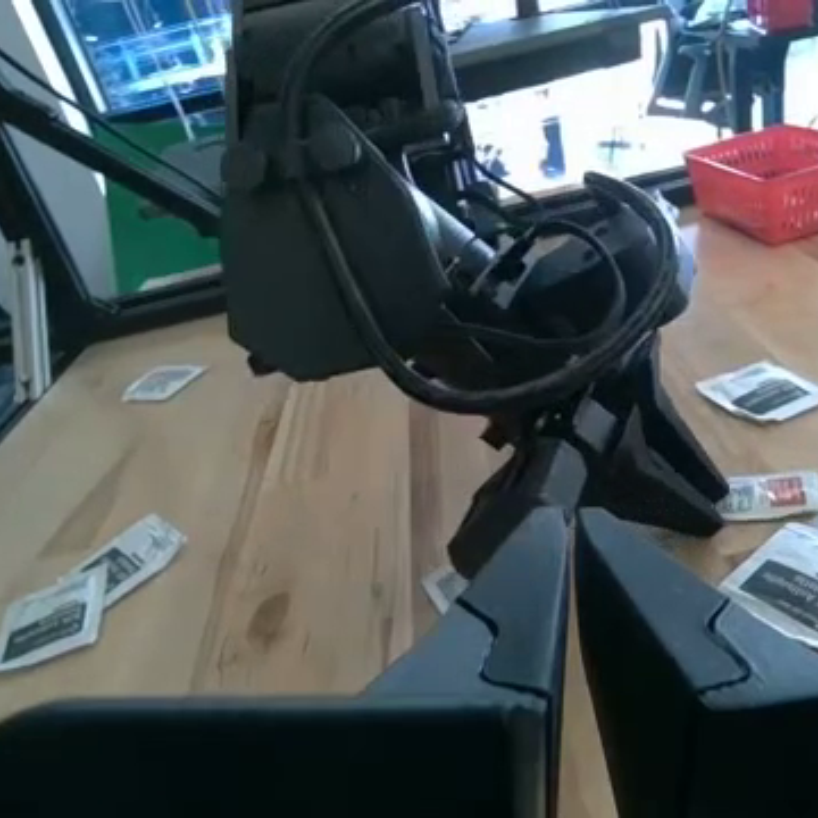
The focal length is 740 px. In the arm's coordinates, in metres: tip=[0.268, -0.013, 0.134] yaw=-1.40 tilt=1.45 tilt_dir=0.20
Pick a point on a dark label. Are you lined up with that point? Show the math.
Dark label: pixel (789, 589)
Going straight down, the gripper lands: below the picture
Error right in the picture ≈ 0.068 m
Error up in the picture ≈ 0.128 m
Picture right, in the arm's axes = (cos(yaw), sin(yaw)) = (cos(-1.40), sin(-1.40)) = (0.170, -0.985)
Picture up, in the arm's axes = (-sin(yaw), cos(yaw)) = (0.985, 0.170)
Move = error right · picture right + error up · picture up = 0.068 · (0.170, -0.985) + 0.128 · (0.985, 0.170) = (0.138, -0.045) m
New position = tip + move = (0.268, -0.013) + (0.138, -0.045) = (0.406, -0.058) m
Distance to move = √(0.138² + (-0.045)²) = 0.145 m
Lined up (within 0.02 m)? 0.145 ≥ 0.02, so no
